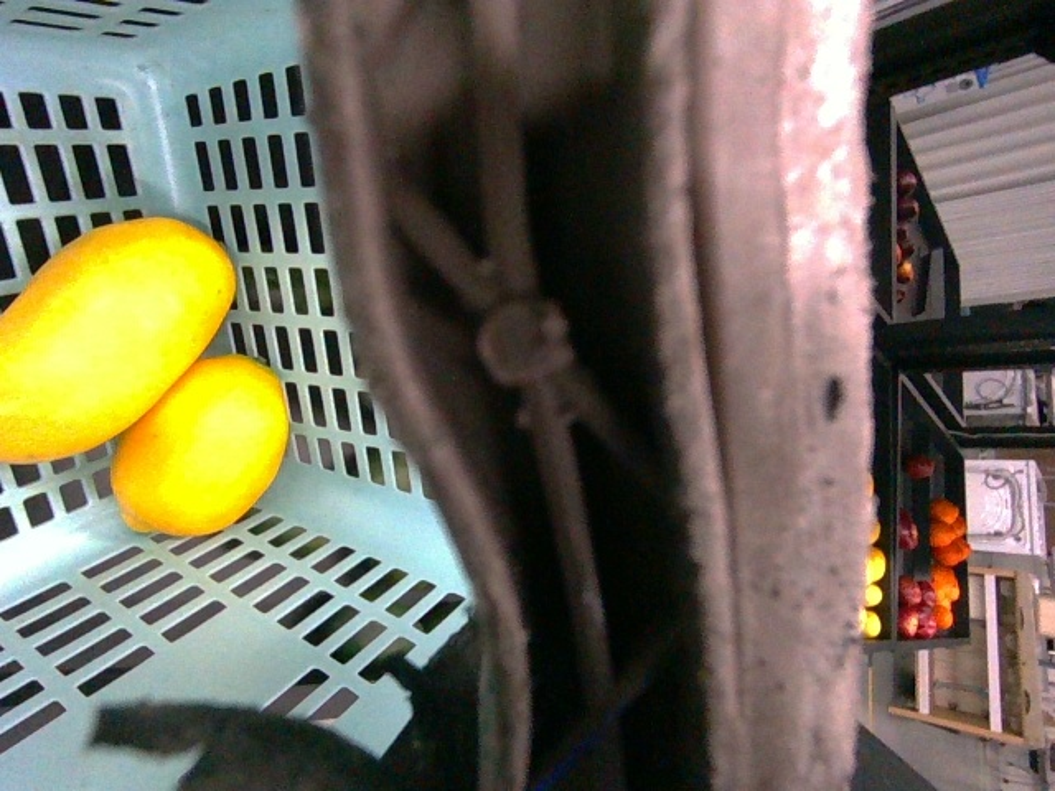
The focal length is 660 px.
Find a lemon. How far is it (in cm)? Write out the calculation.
Location: (201, 447)
Edge pixels: (131, 526), (278, 379)
Span in the image = √((278 - 131)² + (526 - 379)²) = 208 px
Real span ≈ 8.8 cm
Depth = focal length · real span / span in the image = 660 · 8.8 / 208 = 27.9 cm
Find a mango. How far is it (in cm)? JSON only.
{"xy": [99, 340], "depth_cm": 22.8}
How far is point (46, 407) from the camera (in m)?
0.223
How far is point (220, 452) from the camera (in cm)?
27.2
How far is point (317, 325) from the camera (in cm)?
28.6
